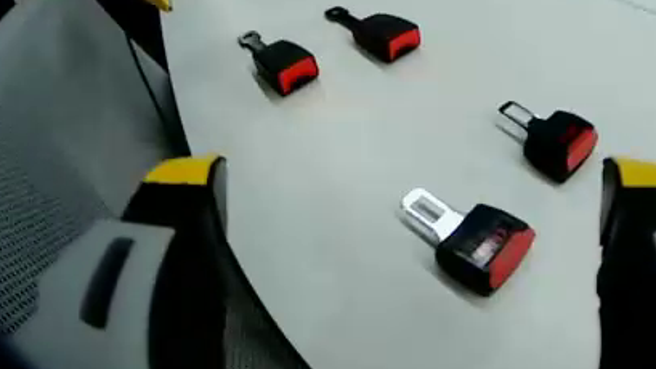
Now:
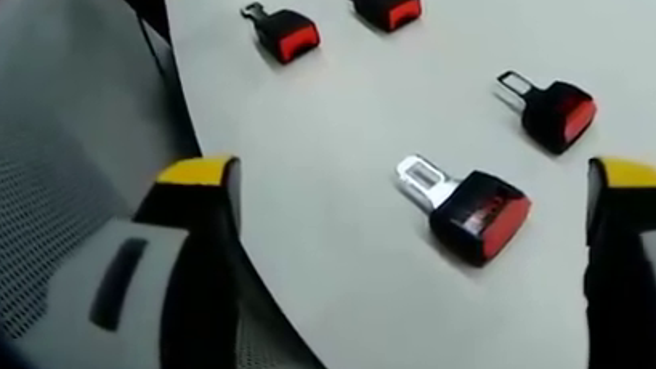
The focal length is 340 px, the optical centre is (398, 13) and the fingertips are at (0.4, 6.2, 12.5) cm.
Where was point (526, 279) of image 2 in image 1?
[532, 307]
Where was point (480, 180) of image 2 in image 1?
[484, 213]
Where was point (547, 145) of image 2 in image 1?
[550, 174]
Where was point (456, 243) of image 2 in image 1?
[462, 274]
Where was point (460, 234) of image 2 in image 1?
[466, 265]
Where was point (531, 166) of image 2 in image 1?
[535, 196]
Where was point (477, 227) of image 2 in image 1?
[482, 258]
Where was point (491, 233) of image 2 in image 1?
[497, 264]
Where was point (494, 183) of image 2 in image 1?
[498, 216]
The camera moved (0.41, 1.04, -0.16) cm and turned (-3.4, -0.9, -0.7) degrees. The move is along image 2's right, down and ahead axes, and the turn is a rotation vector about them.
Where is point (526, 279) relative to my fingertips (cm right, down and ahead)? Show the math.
Match in image 1: (532, 307)
Lens distortion: too large to triangulate
Estimated depth ≈ 14.1 cm
Right of the camera ≈ 7.5 cm
Down from the camera ≈ 15.4 cm
From the fingertips = (right, down, depth) − fingertips = (7.5, 15.4, 14.1) − (0.4, 6.2, 12.5) = (7.1, 9.2, 1.6) cm
Would the fingertips close on that exact spot? no
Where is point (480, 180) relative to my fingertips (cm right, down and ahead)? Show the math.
Match in image 1: (484, 213)
Lens distortion: too large to triangulate
Estimated depth ≈ 18.0 cm
Right of the camera ≈ 4.9 cm
Down from the camera ≈ 9.9 cm
From the fingertips = (right, down, depth) − fingertips = (4.9, 9.9, 18.0) − (0.4, 6.2, 12.5) = (4.5, 3.7, 5.5) cm
Would the fingertips close on that exact spot? no
